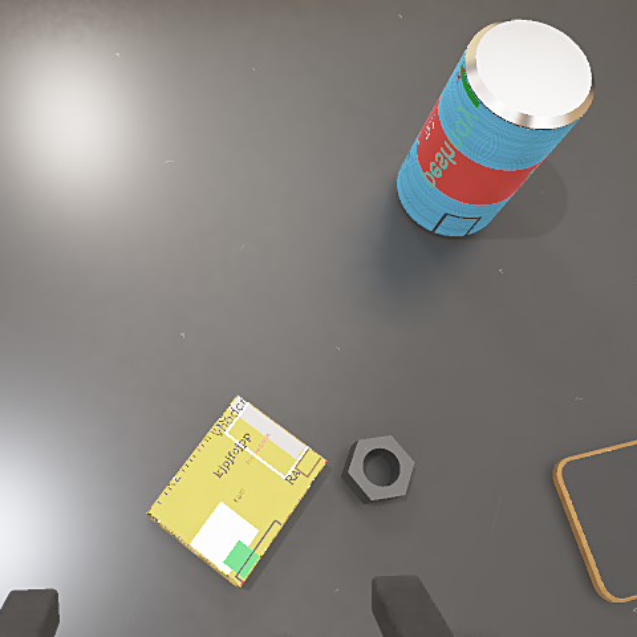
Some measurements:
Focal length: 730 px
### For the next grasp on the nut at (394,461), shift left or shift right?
right

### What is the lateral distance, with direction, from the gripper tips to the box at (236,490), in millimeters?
right by 14 millimeters

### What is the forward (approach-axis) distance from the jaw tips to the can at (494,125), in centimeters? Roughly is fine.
~23 centimeters

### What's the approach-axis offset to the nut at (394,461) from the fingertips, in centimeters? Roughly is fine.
~25 centimeters

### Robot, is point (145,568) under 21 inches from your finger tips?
yes

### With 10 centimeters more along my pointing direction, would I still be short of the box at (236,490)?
yes

